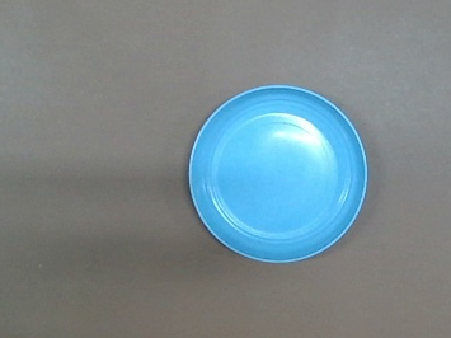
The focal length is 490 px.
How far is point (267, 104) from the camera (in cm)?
55.1
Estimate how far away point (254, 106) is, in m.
0.55
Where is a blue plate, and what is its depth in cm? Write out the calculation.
Position in the image: (277, 163)
Edge pixels: (189, 174), (366, 174)
Apparent size = 366 - 189 = 177 px
Physical size: about 19.8 cm
Depth = focal length * physical size / apparent size = 490 * 19.8 / 177 = 54.8 cm
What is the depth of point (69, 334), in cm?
59.4
